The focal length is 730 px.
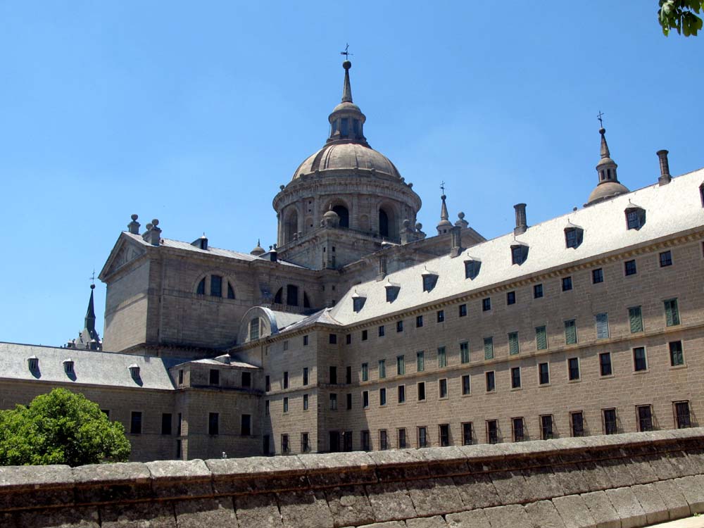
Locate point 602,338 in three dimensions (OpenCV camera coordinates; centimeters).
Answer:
(1264, 375, 3681)

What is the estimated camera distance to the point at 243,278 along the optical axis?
6694cm

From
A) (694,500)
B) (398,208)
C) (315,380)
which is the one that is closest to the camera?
(694,500)

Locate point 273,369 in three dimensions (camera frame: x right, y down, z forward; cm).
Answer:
(-606, 818, 5625)

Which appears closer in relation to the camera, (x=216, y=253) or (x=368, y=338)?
(x=368, y=338)

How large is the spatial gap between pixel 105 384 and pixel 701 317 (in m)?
39.6

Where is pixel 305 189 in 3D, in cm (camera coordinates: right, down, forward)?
(-508, -813, 7906)

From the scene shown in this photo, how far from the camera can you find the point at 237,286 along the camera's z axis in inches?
2616

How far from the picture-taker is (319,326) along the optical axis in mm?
52188

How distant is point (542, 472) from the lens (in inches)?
421

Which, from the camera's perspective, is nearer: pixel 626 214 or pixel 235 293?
pixel 626 214

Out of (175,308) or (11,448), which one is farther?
(175,308)

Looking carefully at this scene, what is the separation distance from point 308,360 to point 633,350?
2427 centimetres

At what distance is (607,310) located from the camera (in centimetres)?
3678

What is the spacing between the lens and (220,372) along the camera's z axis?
183 feet

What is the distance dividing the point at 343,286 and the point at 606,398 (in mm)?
36557

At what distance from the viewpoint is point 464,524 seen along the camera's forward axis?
923cm

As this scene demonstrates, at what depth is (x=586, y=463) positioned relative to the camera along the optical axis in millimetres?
11359

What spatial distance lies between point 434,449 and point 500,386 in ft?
107

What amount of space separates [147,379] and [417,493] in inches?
1938

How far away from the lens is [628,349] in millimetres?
35625

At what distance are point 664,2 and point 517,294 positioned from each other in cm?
3469

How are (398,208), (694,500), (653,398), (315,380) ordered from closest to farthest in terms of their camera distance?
(694,500) < (653,398) < (315,380) < (398,208)
